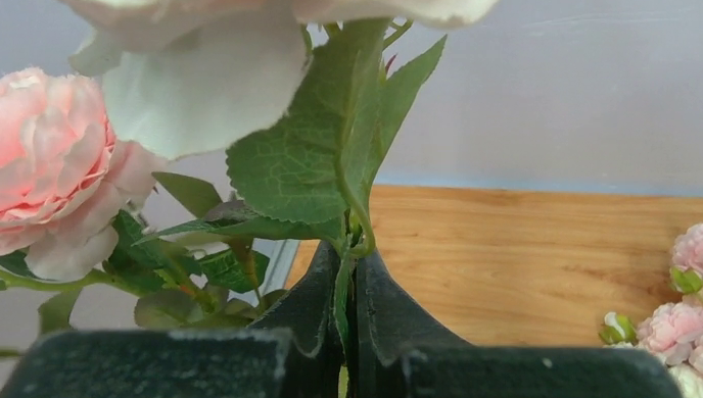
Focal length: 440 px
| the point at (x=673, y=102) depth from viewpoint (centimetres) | 49.5 |
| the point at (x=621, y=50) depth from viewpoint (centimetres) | 46.9 |
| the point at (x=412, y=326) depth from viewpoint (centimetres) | 7.9 |
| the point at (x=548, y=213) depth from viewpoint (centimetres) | 58.3 |
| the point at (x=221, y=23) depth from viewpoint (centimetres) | 6.1 |
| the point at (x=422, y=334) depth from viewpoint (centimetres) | 7.5 |
